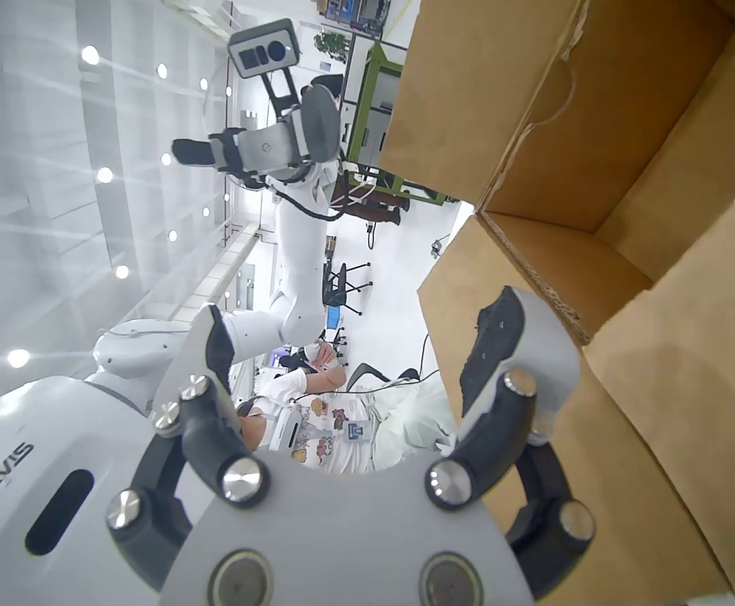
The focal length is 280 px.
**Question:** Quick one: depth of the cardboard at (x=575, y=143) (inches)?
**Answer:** The cardboard at (x=575, y=143) has a depth from the camera of 8.7 inches.

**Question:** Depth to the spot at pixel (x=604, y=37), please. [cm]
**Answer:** The spot at pixel (x=604, y=37) sits 16.8 centimeters from the camera.

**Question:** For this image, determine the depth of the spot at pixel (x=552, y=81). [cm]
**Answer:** The depth of the spot at pixel (x=552, y=81) is 19.5 centimeters.

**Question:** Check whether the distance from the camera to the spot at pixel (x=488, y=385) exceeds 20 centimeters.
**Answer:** No

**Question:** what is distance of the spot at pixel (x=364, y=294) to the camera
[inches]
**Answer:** The z-distance from the camera to the spot at pixel (x=364, y=294) is 152.3 inches.

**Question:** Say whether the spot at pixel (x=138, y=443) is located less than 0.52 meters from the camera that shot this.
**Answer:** Yes

